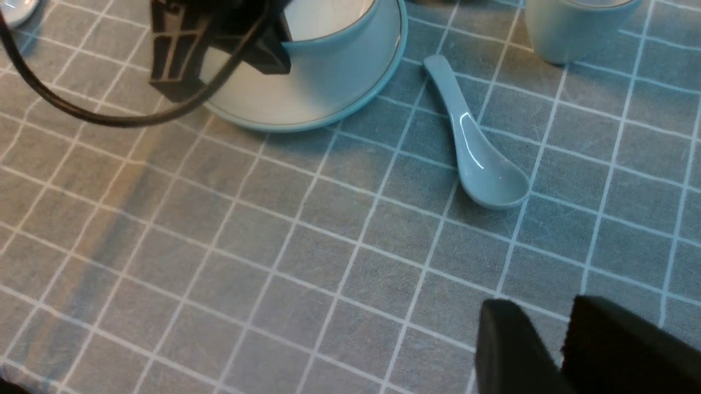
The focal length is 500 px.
(1) is point (540, 227) closer than 20 cm to the camera
True or false?
Solution: false
(2) Distance of point (594, 18) from the lens? Answer in centimetres. Just the number.
Solution: 31.9
(3) What's the camera's distance to point (438, 148)? Answer in centimetres. Just the number.
Solution: 36.8
(4) Estimate the camera's range to point (498, 144). Answer in centimetres. Just the number.
Solution: 36.6
(5) Estimate the camera's range to point (4, 331). Answer in centimetres. Just the number.
Solution: 34.0
(6) Measure point (540, 227) to point (41, 160), straight line. Answer in centimetres. Just the number.
Solution: 37.7
